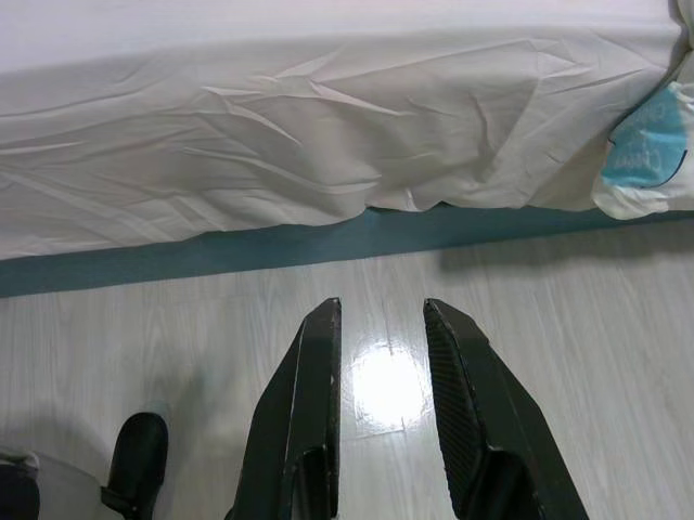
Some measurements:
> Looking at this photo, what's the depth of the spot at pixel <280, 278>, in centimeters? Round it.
~71cm
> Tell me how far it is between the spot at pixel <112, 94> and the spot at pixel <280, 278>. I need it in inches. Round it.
~17in
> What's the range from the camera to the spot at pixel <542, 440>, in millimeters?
~69mm
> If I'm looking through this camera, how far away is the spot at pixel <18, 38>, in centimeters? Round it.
~29cm
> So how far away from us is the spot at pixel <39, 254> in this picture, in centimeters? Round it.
~48cm
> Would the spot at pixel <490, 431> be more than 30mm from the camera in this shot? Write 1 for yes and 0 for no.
1
